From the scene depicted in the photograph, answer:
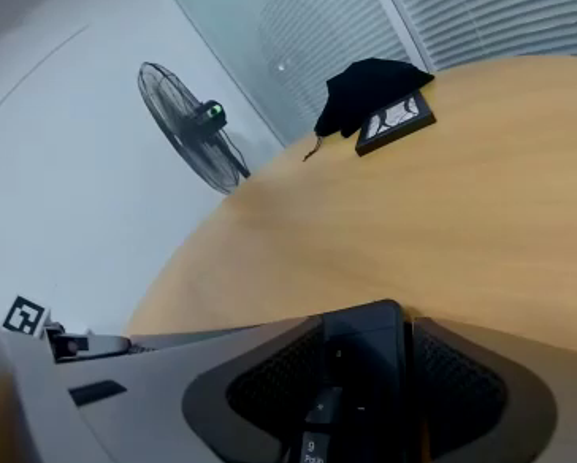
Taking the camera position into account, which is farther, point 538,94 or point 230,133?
point 230,133

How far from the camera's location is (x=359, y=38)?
0.54m

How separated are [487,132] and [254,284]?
0.878ft

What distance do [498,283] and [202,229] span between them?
0.68 metres

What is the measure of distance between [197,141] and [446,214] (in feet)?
4.13

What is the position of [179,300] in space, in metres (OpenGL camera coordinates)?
(-0.173, -0.108, -0.389)

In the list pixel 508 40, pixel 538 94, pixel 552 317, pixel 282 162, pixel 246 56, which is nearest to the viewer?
pixel 552 317

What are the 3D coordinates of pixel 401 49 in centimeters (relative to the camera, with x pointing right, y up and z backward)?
(26.1, 47.3, -46.4)

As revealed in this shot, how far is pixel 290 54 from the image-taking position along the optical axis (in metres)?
0.79

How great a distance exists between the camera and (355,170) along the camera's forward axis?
273 millimetres

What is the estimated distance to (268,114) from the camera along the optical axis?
1283 mm

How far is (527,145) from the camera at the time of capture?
0.352 ft

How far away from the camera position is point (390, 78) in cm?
35.0

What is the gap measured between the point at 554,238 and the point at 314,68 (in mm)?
916

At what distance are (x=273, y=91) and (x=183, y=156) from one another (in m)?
0.57

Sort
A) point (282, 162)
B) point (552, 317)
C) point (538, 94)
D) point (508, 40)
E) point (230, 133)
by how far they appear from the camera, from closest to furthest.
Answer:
1. point (552, 317)
2. point (538, 94)
3. point (508, 40)
4. point (282, 162)
5. point (230, 133)

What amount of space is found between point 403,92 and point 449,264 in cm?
38.2

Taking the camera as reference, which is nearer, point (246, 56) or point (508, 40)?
point (508, 40)

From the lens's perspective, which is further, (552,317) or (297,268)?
(297,268)

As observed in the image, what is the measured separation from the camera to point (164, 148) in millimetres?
1356

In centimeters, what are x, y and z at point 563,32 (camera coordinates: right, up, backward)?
(46.3, 36.3, -14.7)

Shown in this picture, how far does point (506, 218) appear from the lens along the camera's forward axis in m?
0.10

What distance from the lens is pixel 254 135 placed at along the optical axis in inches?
53.81
